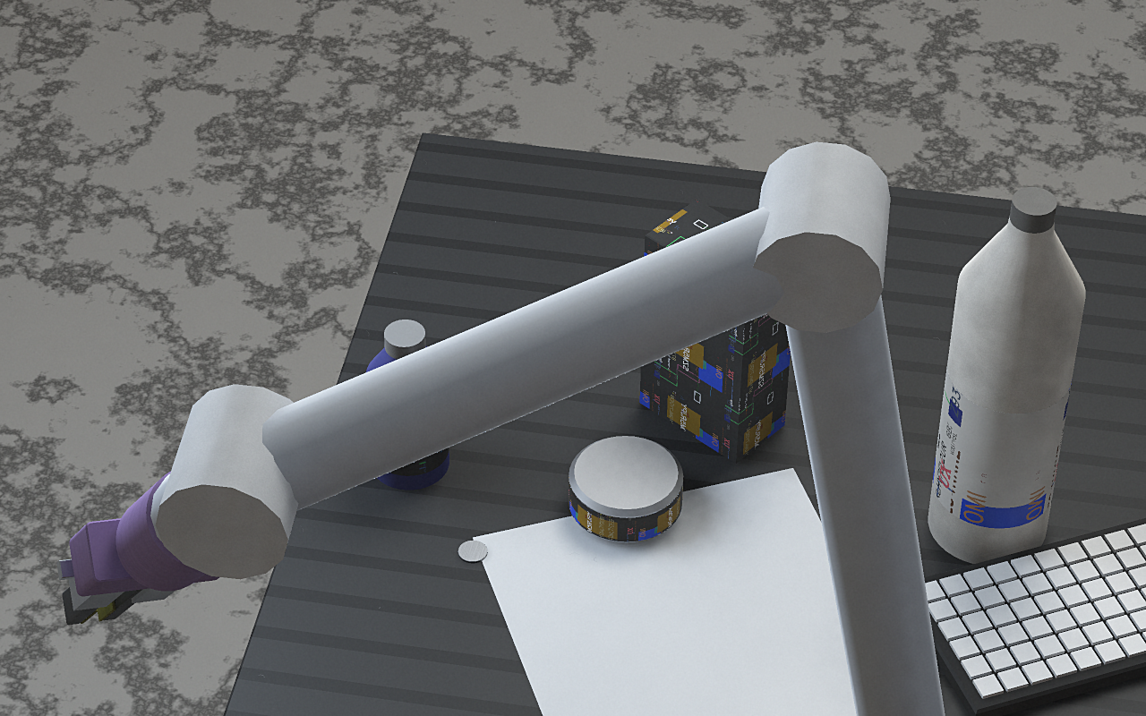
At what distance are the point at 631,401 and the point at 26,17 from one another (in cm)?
211.8

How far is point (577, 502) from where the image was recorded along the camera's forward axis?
7.132 feet

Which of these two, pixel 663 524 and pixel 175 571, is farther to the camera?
pixel 663 524

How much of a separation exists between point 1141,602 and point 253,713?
63.7cm

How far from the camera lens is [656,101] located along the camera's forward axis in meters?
4.043

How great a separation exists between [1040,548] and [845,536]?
2.227 ft

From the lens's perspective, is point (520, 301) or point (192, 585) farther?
point (192, 585)

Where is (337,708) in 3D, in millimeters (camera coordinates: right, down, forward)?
(-165, 245, 2059)

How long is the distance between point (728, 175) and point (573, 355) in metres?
1.136

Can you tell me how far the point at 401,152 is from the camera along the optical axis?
395.6 cm

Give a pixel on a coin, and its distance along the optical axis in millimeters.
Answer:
(473, 551), 2168 millimeters

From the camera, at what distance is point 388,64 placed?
409.9 centimetres

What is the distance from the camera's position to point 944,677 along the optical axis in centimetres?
208.5

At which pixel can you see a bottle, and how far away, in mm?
(1006, 387), 2044 mm

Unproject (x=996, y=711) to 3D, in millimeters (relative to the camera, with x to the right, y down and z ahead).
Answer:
(294, 245, 2050)

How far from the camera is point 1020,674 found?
6.774 ft

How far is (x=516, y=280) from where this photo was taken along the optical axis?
2.395 metres

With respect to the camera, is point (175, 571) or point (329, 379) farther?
point (329, 379)

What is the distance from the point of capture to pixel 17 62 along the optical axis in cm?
409.8
